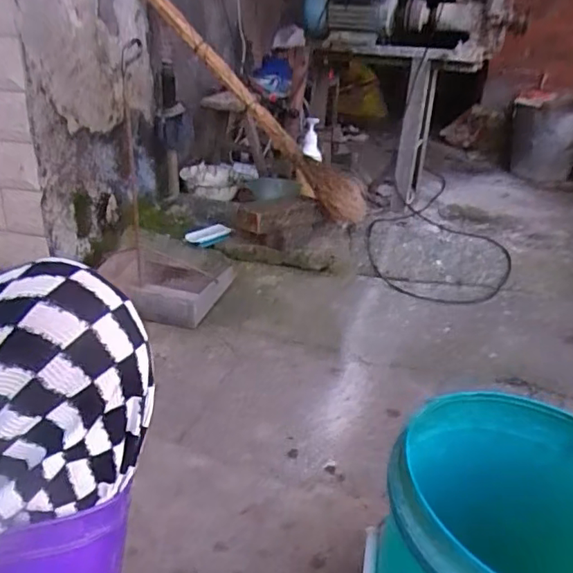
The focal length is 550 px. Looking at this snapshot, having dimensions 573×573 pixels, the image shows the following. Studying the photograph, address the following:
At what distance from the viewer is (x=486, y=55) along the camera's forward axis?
1.636 metres

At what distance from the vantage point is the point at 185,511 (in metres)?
0.748

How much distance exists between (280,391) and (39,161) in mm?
693

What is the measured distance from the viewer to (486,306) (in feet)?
4.479

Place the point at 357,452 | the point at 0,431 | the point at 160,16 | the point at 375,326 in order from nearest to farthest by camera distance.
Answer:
the point at 0,431 < the point at 357,452 < the point at 375,326 < the point at 160,16

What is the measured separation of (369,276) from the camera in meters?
1.495

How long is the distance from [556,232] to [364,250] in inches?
25.40

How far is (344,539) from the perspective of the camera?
2.343ft

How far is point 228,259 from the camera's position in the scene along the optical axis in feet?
4.892

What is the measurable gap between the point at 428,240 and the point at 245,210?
51.7 cm

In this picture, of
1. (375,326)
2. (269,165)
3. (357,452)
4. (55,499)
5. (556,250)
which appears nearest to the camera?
(55,499)

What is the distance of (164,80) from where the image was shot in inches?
62.10

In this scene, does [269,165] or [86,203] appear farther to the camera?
[269,165]

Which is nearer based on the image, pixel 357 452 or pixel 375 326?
pixel 357 452

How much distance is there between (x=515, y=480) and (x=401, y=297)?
829 mm

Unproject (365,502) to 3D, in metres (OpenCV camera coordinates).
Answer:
(0.111, 0.301, 0.782)

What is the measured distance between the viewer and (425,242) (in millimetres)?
1539

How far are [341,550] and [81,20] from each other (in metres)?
1.164

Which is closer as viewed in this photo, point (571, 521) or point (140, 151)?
point (571, 521)

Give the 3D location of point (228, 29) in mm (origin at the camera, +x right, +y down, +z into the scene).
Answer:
(-198, -884, 1892)

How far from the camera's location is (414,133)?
166.7cm

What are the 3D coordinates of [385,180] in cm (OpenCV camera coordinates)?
(36.6, -39.2, 204.7)

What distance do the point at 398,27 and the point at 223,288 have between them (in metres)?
1.059
